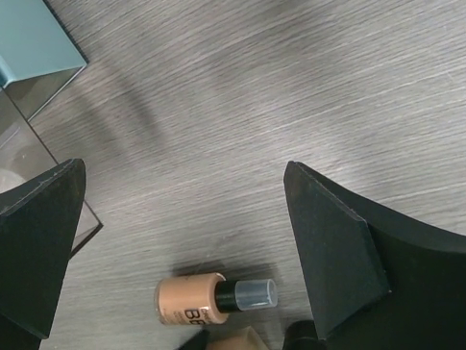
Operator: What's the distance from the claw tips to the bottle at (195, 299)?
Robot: 0.178 m
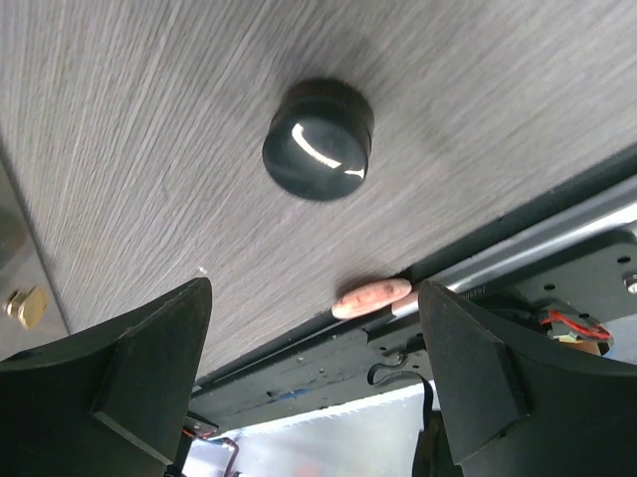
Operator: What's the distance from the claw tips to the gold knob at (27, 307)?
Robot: 0.266 m
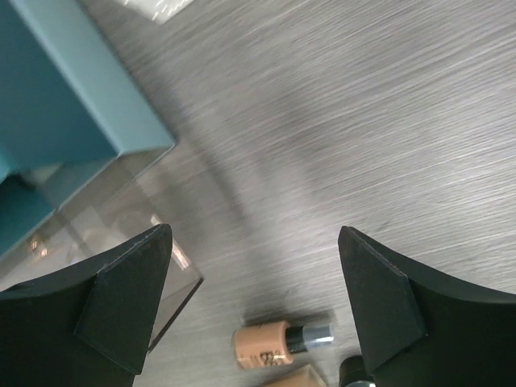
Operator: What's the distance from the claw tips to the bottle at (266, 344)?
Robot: 0.178 m
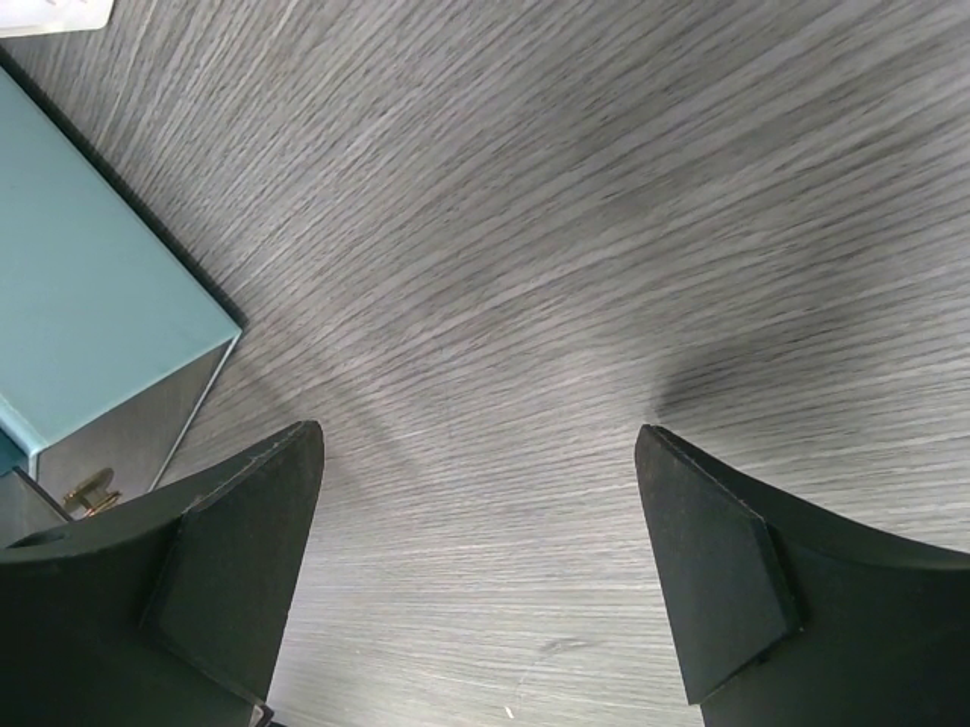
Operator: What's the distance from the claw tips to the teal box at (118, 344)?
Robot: 0.131 m
